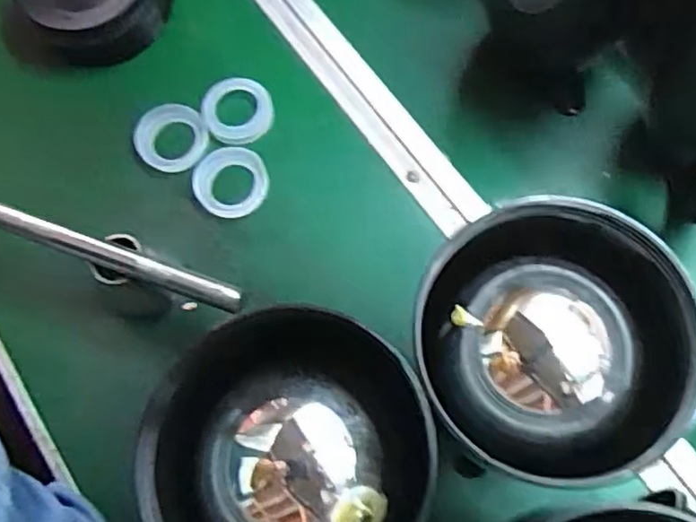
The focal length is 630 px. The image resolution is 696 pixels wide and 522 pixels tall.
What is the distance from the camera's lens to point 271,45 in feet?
2.651

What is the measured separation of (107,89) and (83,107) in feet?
0.149

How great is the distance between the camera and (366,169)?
20.69 inches

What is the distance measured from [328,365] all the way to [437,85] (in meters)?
0.349

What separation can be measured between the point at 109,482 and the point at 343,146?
315 millimetres

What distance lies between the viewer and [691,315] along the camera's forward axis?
27.7 centimetres

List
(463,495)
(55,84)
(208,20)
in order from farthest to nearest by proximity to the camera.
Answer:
(55,84), (208,20), (463,495)

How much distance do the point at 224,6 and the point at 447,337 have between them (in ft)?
2.058

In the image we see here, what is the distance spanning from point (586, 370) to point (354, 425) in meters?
0.123

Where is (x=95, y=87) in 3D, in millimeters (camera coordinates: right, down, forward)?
(-373, -258, 960)

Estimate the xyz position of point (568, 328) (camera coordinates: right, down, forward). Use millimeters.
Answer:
(112, 34, 313)

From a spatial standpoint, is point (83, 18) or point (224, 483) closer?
point (224, 483)

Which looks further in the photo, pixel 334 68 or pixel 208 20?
pixel 208 20

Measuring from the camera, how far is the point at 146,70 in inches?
36.32

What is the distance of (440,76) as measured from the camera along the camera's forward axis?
0.567 m

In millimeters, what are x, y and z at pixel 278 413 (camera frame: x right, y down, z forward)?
(-34, 75, 311)

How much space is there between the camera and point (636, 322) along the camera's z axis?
0.304 metres

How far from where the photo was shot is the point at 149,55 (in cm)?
90.1

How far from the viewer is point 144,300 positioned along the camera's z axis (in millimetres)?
497

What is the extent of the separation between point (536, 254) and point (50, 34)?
0.446 m

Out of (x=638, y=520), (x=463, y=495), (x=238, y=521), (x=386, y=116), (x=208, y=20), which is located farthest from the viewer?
(x=208, y=20)

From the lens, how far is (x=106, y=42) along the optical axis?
1.791ft

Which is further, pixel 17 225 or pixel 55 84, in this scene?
pixel 55 84
